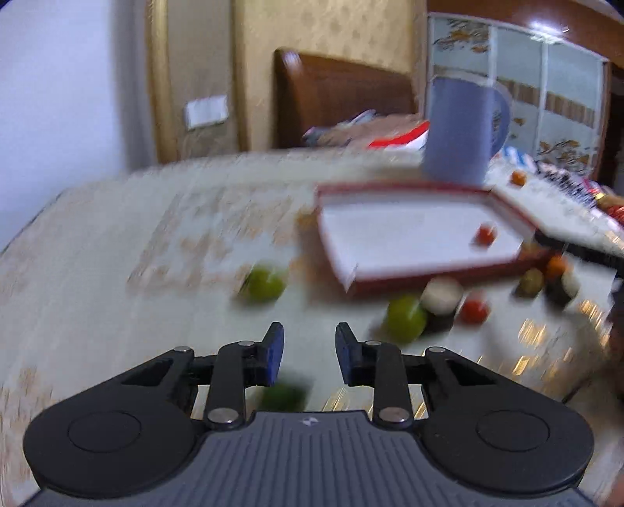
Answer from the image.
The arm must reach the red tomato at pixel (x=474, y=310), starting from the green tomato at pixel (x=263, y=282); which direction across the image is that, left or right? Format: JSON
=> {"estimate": "right"}
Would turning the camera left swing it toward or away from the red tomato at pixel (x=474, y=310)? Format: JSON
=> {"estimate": "away from"}
